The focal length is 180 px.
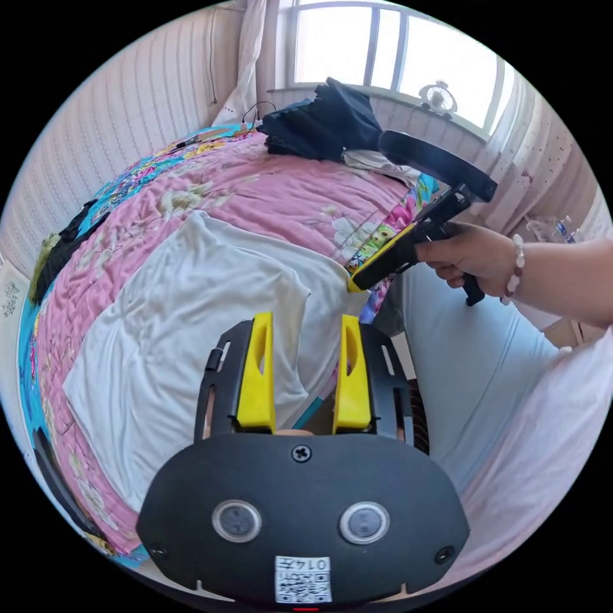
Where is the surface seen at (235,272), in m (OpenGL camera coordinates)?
(-0.104, 0.055, -0.239)

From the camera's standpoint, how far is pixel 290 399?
0.210 meters

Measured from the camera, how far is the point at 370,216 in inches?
13.31

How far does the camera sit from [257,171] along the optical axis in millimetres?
408

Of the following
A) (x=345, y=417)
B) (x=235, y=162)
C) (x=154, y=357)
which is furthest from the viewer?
(x=235, y=162)

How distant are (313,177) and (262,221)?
23.1 cm

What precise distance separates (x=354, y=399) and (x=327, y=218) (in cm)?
32.2

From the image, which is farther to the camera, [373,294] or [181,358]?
[373,294]

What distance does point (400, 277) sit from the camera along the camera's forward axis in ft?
1.113

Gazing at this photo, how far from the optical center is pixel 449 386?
0.581ft

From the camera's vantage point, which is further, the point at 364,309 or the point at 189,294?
the point at 364,309

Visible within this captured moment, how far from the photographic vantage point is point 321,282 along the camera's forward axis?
25.6cm

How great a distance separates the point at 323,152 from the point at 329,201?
292 mm

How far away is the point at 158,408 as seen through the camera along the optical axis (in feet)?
0.507

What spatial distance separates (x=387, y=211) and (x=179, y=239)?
444mm

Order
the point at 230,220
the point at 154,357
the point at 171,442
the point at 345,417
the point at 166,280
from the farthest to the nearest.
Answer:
the point at 230,220, the point at 166,280, the point at 154,357, the point at 171,442, the point at 345,417

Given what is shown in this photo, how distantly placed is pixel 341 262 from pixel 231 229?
0.659ft

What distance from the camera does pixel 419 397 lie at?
0.805 ft

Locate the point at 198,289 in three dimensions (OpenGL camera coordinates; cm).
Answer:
(-15.3, 3.1, -22.1)

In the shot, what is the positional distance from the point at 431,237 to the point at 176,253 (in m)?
0.368

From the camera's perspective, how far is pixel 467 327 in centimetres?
18.0

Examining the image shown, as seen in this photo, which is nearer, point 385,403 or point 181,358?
point 385,403

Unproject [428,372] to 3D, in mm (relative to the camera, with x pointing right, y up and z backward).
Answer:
(176, -88, -221)
